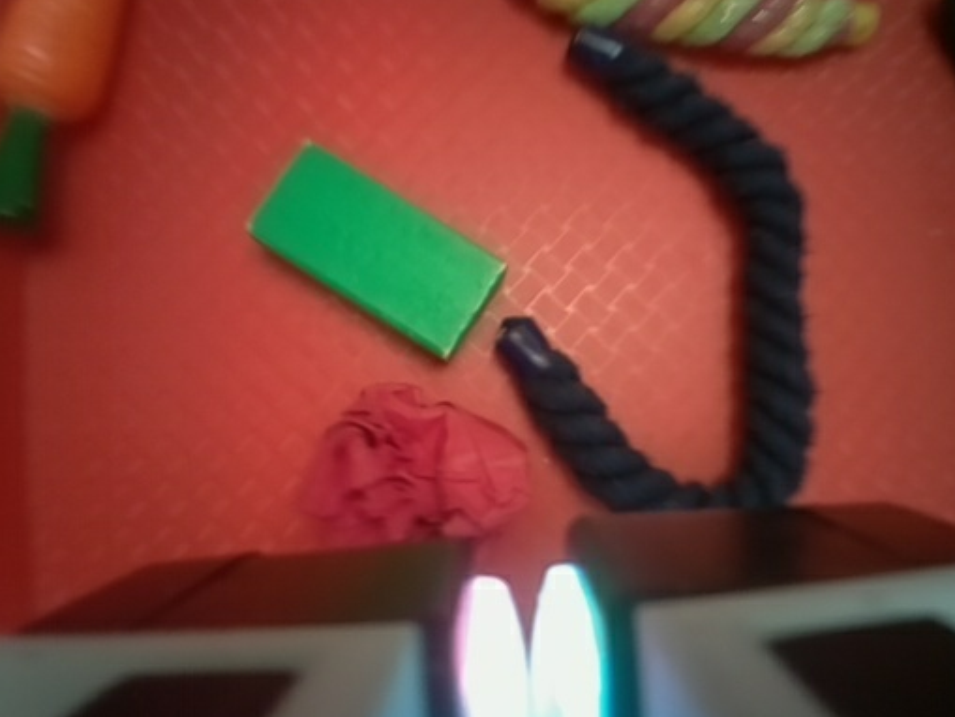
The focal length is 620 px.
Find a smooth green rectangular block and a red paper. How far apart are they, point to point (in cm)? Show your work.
Smooth green rectangular block: pixel (342, 228), depth ≈ 15.3 cm
Red paper: pixel (413, 468), depth ≈ 14.8 cm
Gap across the image ≈ 6.2 cm
Depth gap = 15.3 − 14.8 = 0.5 cm
Distance = √(gap across the image² + depth gap²) = √(6.2² + 0.5²) = 6.2 cm
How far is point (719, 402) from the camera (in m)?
0.174
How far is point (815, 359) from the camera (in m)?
0.179
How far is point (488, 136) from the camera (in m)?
0.173
